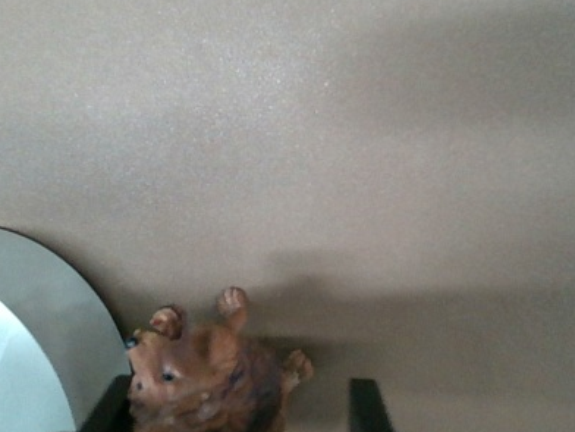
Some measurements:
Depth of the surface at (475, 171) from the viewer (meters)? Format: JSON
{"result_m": 0.168}
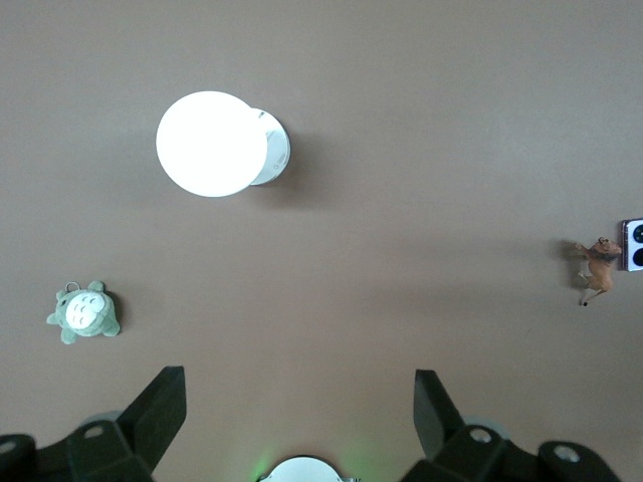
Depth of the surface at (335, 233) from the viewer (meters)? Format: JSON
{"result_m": 0.660}
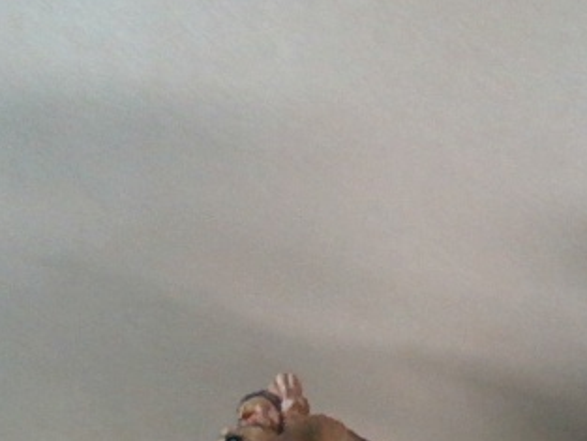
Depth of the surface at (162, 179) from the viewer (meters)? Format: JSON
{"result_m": 0.274}
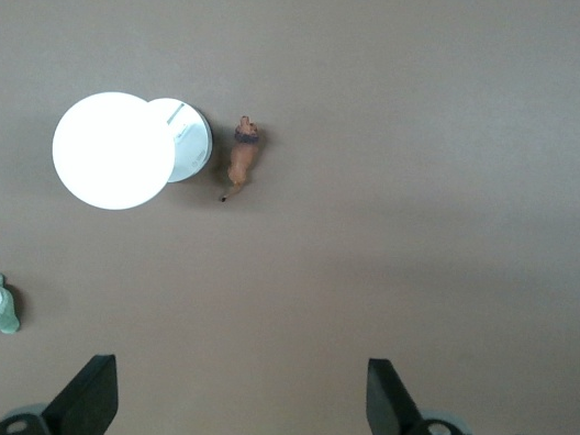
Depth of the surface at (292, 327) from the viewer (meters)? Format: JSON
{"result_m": 0.685}
